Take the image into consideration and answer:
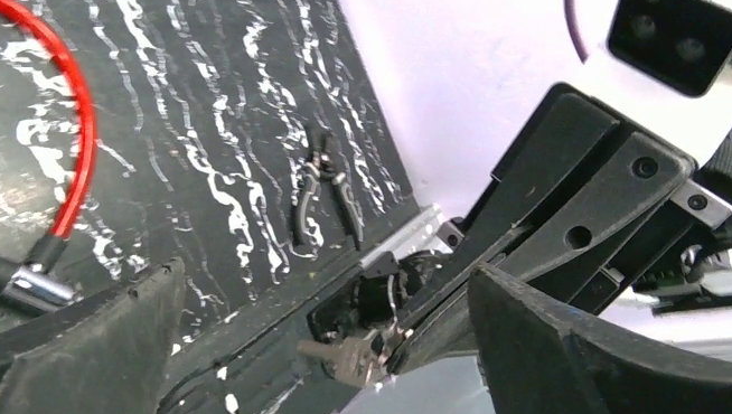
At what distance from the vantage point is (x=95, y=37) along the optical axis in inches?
16.01

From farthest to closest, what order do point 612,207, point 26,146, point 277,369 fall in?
1. point 277,369
2. point 26,146
3. point 612,207

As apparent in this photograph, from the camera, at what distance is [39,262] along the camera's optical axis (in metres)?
0.317

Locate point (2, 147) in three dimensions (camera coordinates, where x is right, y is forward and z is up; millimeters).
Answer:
(-260, 326, 43)

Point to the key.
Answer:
[349,358]

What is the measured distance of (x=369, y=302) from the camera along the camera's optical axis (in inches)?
22.91

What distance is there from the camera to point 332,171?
24.69 inches

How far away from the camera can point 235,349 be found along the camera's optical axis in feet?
1.477

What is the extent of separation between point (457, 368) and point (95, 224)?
0.596m

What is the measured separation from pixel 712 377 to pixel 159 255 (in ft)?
1.341

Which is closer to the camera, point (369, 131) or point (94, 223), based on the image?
point (94, 223)

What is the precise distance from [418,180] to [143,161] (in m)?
0.494

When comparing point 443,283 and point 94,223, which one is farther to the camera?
point 94,223

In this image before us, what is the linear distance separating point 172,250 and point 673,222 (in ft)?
1.207

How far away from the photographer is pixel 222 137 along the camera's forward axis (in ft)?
1.634

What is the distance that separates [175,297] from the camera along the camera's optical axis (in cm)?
14.1

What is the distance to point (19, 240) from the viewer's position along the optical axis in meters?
0.320

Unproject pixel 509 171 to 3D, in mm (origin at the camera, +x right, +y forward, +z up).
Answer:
(56, 195, 14)
